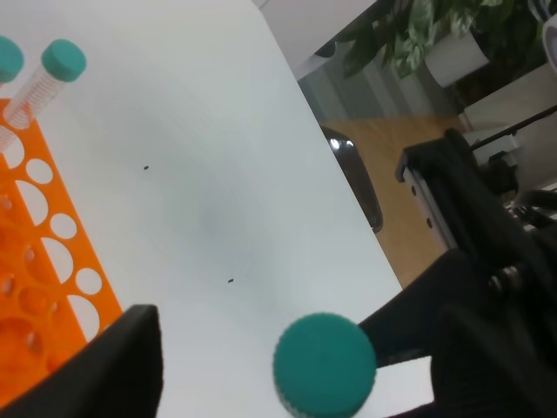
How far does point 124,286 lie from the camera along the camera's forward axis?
34.5 centimetres

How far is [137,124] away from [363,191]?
2.670ft

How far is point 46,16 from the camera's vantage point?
39.0cm

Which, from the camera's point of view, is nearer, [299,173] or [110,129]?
[110,129]

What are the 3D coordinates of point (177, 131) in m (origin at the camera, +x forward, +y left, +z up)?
(0.441, 0.088, 0.067)

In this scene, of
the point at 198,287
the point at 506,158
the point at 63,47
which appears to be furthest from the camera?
the point at 506,158

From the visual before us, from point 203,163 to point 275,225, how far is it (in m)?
0.089

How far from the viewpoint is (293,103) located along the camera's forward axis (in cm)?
59.0

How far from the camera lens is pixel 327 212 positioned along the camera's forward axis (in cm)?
55.4

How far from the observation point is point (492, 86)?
427.4 centimetres

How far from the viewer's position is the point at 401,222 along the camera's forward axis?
267.9 centimetres

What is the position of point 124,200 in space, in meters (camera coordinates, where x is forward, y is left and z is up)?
(0.373, 0.112, 0.008)

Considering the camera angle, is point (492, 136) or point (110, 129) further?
point (492, 136)

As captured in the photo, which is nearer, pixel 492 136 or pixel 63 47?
pixel 63 47

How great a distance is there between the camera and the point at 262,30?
0.606 metres

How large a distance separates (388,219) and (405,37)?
3.528ft

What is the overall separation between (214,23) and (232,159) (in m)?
0.161

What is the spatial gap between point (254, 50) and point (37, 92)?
0.347 metres

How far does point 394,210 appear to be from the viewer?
8.761ft

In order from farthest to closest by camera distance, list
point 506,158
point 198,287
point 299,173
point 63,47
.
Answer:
point 506,158 → point 299,173 → point 198,287 → point 63,47

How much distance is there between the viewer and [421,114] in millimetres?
3474

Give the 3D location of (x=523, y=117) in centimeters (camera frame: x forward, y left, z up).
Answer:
(408.6, -184.3, 72.3)

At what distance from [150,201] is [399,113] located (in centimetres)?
297.9
